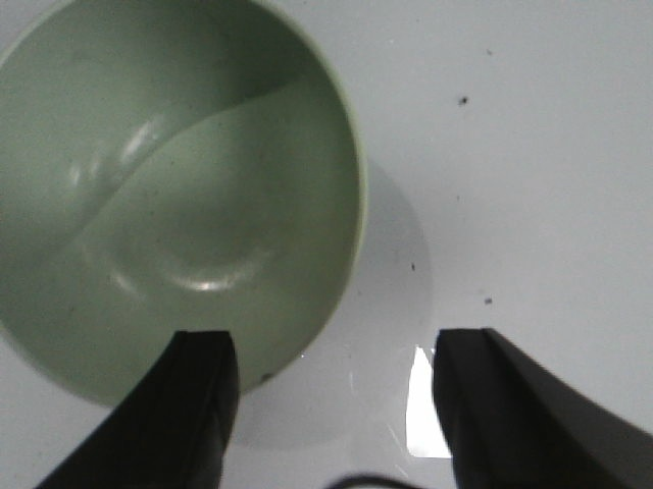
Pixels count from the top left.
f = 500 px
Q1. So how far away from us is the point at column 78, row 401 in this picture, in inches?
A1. 9 in

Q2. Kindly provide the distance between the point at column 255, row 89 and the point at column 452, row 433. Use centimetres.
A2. 15 cm

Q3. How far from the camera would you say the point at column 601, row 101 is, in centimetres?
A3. 22 cm

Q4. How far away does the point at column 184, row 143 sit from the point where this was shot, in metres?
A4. 0.22 m

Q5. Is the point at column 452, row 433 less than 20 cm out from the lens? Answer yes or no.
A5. yes

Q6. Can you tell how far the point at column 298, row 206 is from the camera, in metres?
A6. 0.21 m

